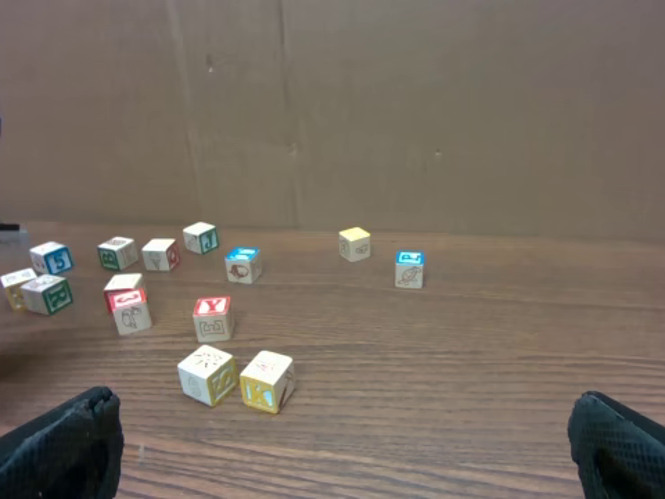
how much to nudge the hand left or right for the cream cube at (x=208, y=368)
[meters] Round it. From here, 0.11 m left.
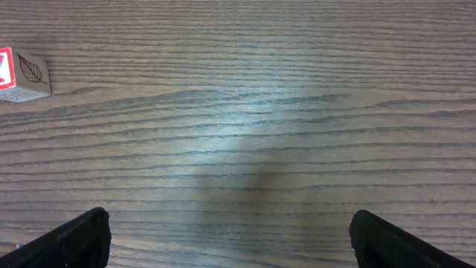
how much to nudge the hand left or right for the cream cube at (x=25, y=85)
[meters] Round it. From here, 0.15 m left.
